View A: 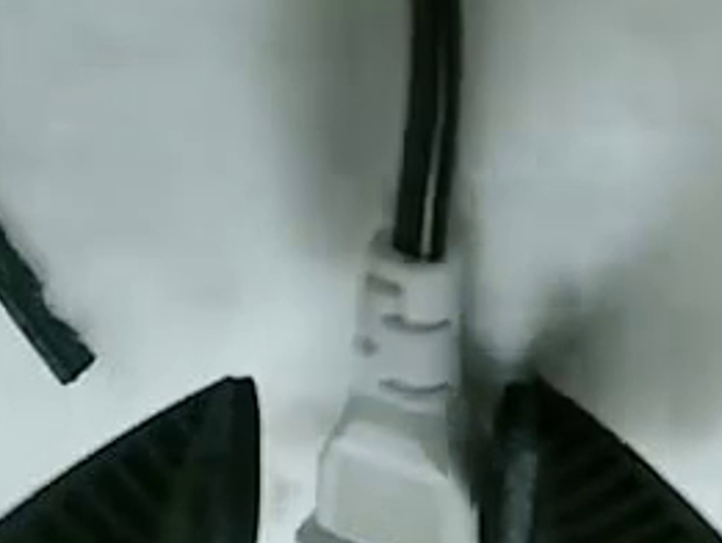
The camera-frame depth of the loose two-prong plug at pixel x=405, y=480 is 0.126 metres.
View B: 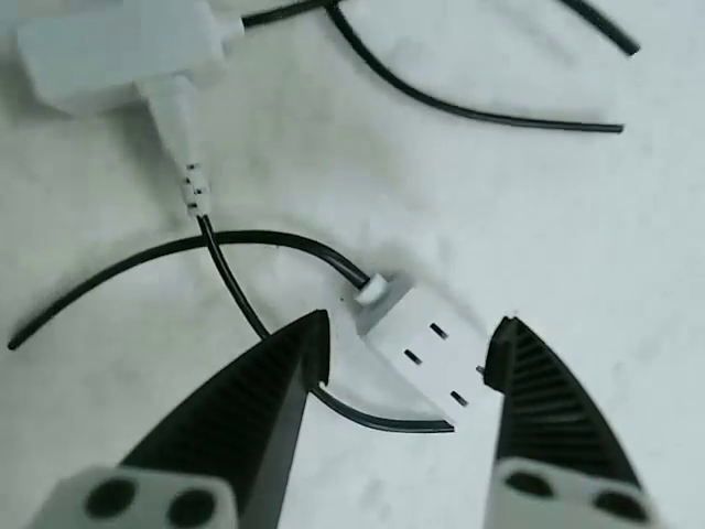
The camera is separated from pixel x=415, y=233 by 0.173 metres.
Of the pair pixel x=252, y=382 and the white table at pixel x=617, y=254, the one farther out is the white table at pixel x=617, y=254.
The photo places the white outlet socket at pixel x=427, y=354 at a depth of 0.171 metres.
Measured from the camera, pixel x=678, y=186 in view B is 0.183 metres away.
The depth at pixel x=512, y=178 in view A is 0.116 metres.
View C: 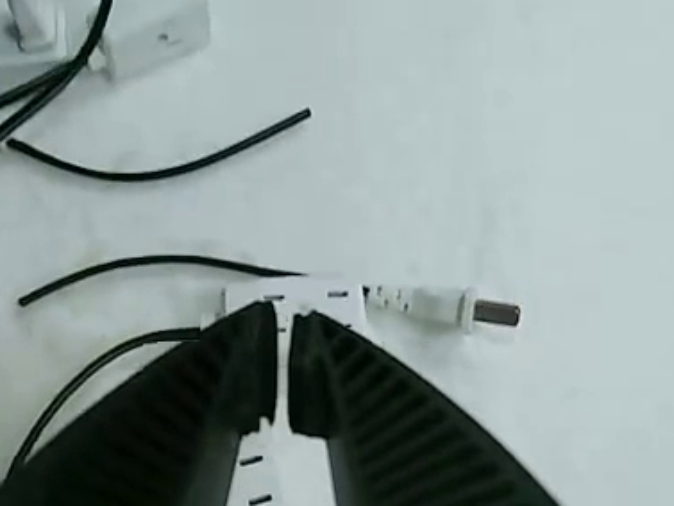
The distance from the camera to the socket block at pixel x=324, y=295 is 0.292 metres.
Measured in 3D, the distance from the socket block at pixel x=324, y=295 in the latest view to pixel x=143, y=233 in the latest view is 0.072 metres.
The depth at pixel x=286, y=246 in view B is 0.165 metres.
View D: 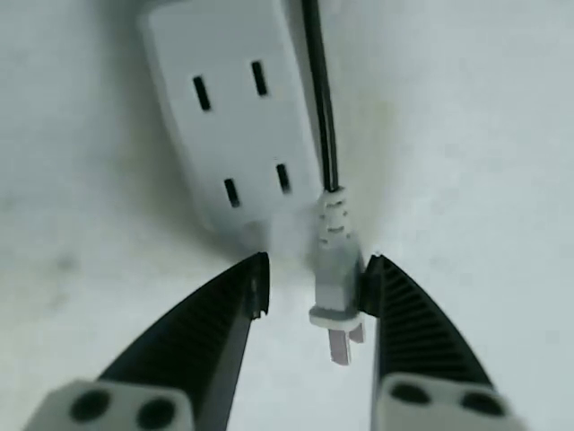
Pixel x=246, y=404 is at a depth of 0.150 metres.
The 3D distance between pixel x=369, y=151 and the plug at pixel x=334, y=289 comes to 0.042 metres.
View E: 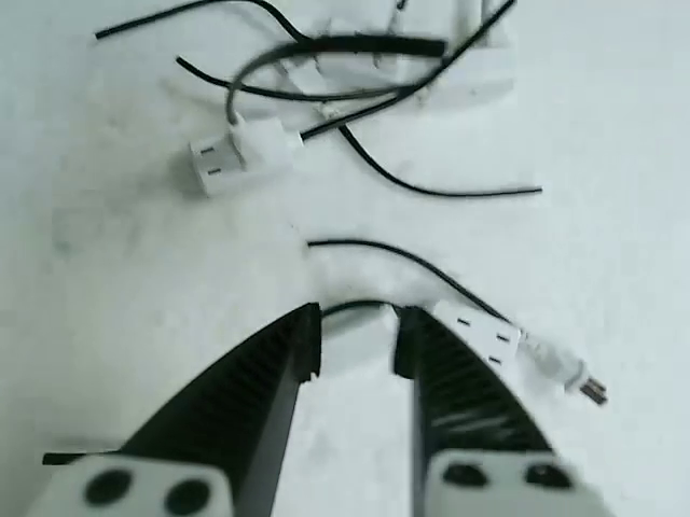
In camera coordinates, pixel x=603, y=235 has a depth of 0.280 metres.
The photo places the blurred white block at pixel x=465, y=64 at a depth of 0.271 metres.
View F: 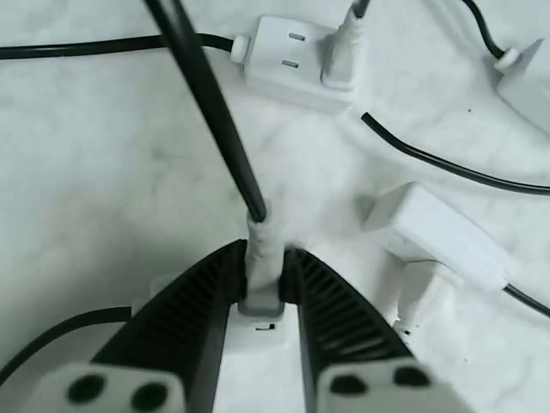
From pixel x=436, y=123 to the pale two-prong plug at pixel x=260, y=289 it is 0.116 metres.
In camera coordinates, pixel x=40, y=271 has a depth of 0.146 metres.
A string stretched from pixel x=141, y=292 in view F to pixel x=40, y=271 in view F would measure 0.038 metres.
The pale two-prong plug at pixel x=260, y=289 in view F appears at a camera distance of 0.127 metres.
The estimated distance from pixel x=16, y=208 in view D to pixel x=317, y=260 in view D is 0.082 metres.
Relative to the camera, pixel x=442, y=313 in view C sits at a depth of 0.294 metres.
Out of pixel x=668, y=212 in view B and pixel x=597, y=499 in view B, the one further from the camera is pixel x=668, y=212 in view B.
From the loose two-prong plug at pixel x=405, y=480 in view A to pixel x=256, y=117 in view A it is 0.040 metres.
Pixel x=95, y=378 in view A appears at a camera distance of 0.158 metres.
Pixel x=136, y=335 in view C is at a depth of 0.282 metres.
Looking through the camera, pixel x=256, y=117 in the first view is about 0.125 metres away.
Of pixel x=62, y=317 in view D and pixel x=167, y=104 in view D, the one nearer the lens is pixel x=167, y=104 in view D.
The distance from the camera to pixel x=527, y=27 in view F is 0.198 metres.
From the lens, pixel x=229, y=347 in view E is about 0.251 metres away.
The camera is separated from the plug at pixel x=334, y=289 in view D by 0.120 metres.
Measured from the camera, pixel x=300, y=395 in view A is 0.143 metres away.
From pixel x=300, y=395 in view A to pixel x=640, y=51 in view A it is 0.059 metres.
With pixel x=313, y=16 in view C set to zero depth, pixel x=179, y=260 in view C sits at -0.062 metres.
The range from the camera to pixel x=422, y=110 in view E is 0.279 metres.
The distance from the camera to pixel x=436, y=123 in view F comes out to 0.181 metres.
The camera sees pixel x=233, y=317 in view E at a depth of 0.253 metres.
